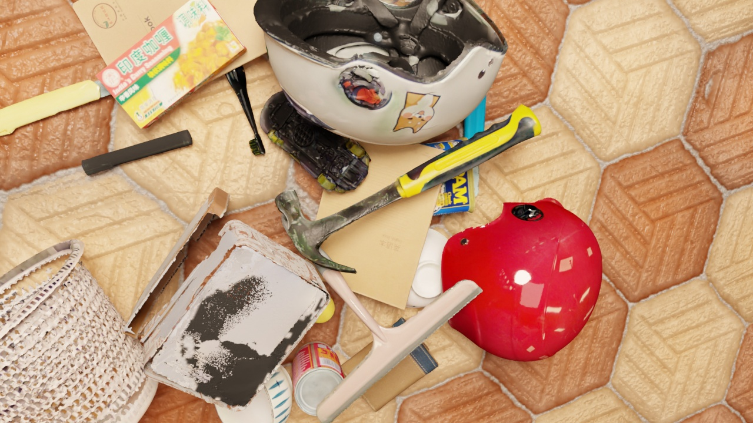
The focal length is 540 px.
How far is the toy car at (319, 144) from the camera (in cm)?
68.3
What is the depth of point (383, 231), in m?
0.693
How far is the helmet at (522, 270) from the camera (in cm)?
69.8
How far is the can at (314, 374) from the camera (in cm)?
71.4
